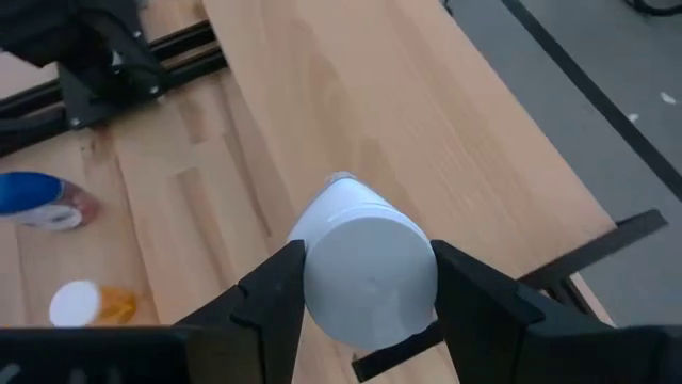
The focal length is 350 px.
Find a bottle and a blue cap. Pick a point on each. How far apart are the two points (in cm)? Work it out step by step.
Bottle: at (46, 203), depth ≈ 35.5 cm
Blue cap: at (29, 188), depth ≈ 34.3 cm
Gap in the image plane ≈ 1.7 cm
Depth gap = 35.5 - 34.3 = 1.2 cm
Distance = √(gap in the image plane² + depth gap²) = √(1.7² + 1.2²) = 2.1 cm
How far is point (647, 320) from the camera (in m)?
1.10
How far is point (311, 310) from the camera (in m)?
0.10
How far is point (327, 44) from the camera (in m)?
0.31
